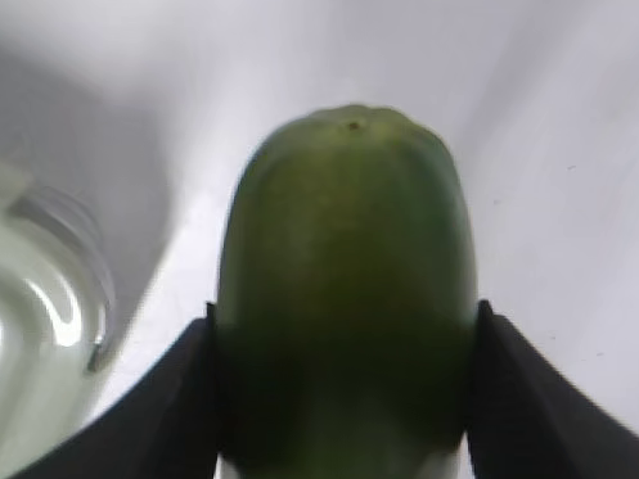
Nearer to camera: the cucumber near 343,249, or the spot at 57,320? The cucumber near 343,249.
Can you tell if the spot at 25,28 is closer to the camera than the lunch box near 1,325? Yes.
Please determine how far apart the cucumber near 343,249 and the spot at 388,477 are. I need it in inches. 1.5 inches.
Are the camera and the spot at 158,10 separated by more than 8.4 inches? No.
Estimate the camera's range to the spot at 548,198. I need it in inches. 7.2 inches.
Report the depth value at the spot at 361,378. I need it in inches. 3.5 inches.
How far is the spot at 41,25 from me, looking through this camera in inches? 6.3 inches.
